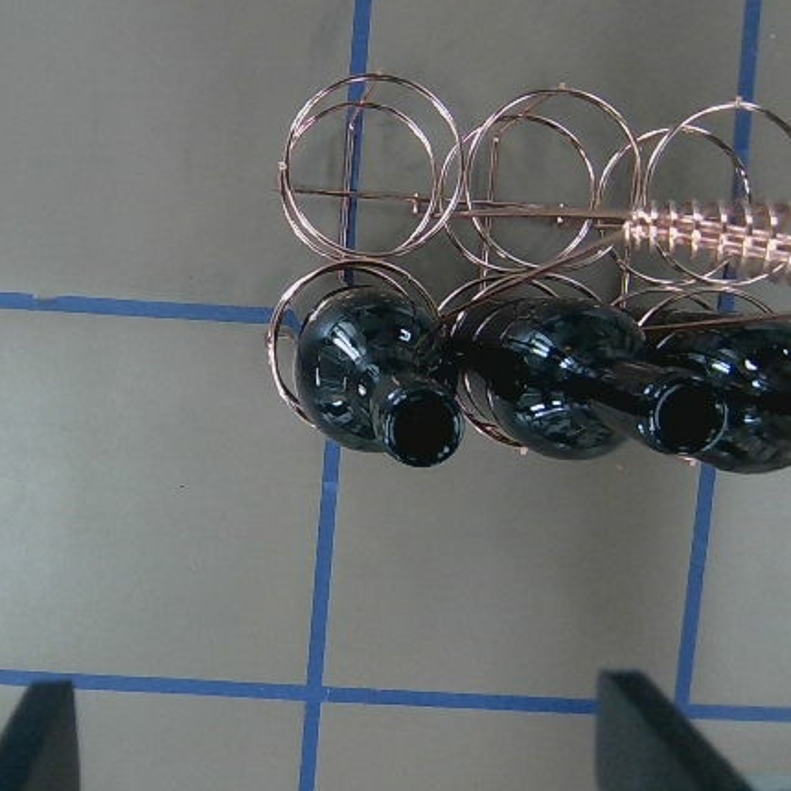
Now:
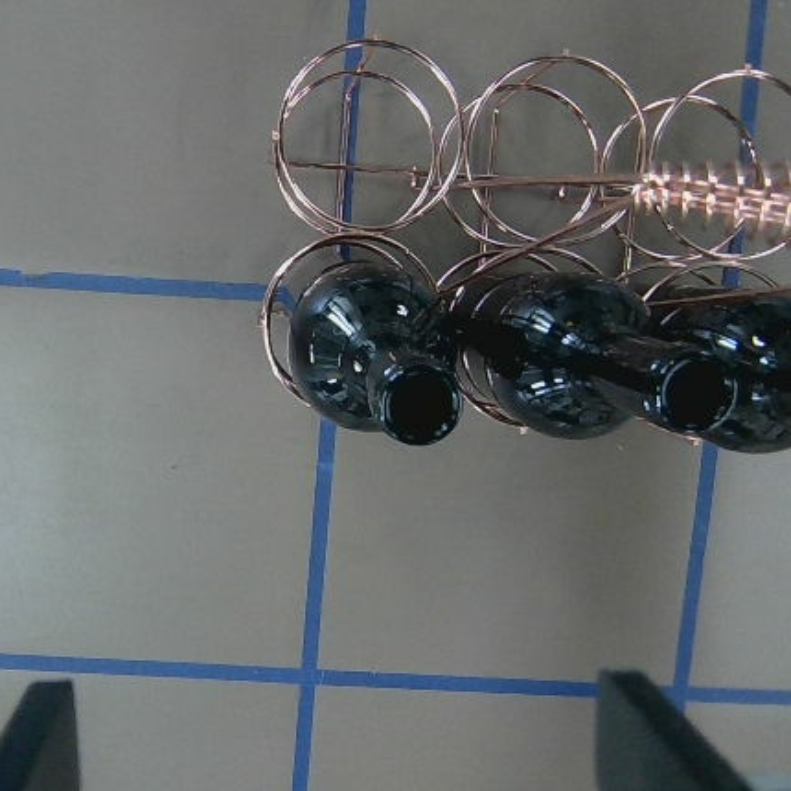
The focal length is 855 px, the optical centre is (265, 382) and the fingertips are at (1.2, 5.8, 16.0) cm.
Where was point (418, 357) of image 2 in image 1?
[420, 382]
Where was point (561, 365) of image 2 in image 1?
[560, 388]
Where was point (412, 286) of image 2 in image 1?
[415, 311]
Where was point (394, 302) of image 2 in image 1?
[397, 328]
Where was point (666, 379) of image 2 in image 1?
[659, 404]
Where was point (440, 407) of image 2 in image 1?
[442, 431]
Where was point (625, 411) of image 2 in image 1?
[622, 433]
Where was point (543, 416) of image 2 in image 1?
[542, 438]
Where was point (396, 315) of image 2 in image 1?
[399, 340]
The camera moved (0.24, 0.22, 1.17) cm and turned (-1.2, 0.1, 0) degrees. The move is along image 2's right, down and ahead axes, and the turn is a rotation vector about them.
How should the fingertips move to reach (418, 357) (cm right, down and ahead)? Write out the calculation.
Match in image 1: (420, 382)
Lens distortion: small
Without the rotation = (420, 382) rotated by (1.2, -0.1, 0) degrees = (418, 364)
Shift in y = 364 - 357 = 7 px, too small to triangulate
Depth by eye ≈ 26.1 cm
Right of the camera = (x - centre x) · depth / focal length = (418 - 265) · 26.1 / 855 = 4.7 cm
Down from the camera = (y - centre y) · depth / focal length = (357 - 382) · 26.1 / 855 = -0.8 cm
Offset = (right, down, depth) - fingertips = (4.7, -0.8, 26.1) - (1.2, 5.8, 16.0) = (3.5, -6.6, 10.1) cm
Between the fingers? no
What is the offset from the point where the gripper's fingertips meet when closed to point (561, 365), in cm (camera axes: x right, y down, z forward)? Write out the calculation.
Match in image 1: (560, 388)
Lens distortion: small
Without the rotation = (560, 388) rotated by (1.2, -0.1, 0) degrees = (558, 370)
Shift in y = 370 - 365 = 5 px, too small to triangulate
Depth by eye ≈ 33.5 cm
Right of the camera = (x - centre x) · depth / focal length = (561 - 265) · 33.5 / 855 = 11.6 cm
Down from the camera = (y - centre y) · depth / focal length = (365 - 382) · 33.5 / 855 = -0.7 cm
Offset = (right, down, depth) - fingertips = (11.6, -0.7, 33.5) - (1.2, 5.8, 16.0) = (10.4, -6.5, 17.5) cm
Between the fingers? no
